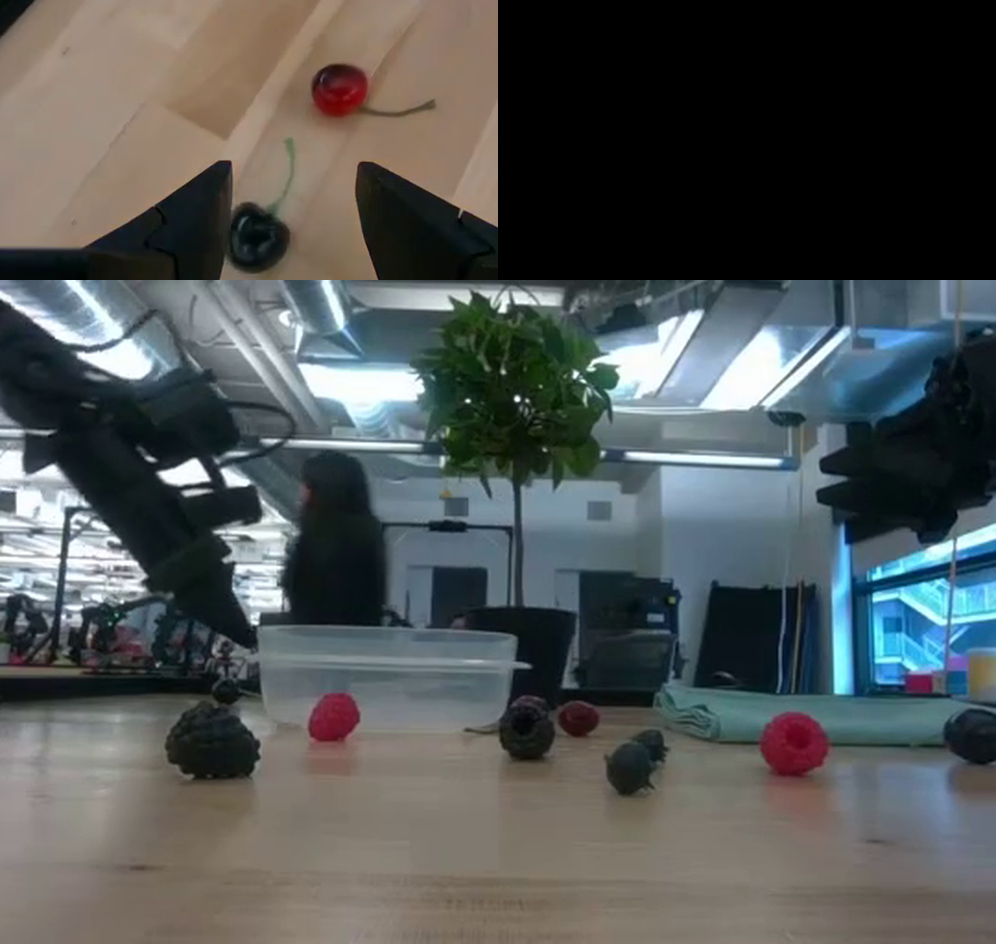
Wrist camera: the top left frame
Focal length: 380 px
tool tip to the dark cherry seen at [259, 238] along axis - 14 millimetres
horizontal and vertical end effector correction for the red cherry seen at [340, 87] - right: 21 millimetres; up: 13 millimetres
Camera frame vertical offset sign from the gripper axis for the dark cherry seen at [259, 238] - down
the dark cherry seen at [259, 238] left/right of gripper - left
end effector approach offset of the red cherry seen at [340, 87] - 51 millimetres
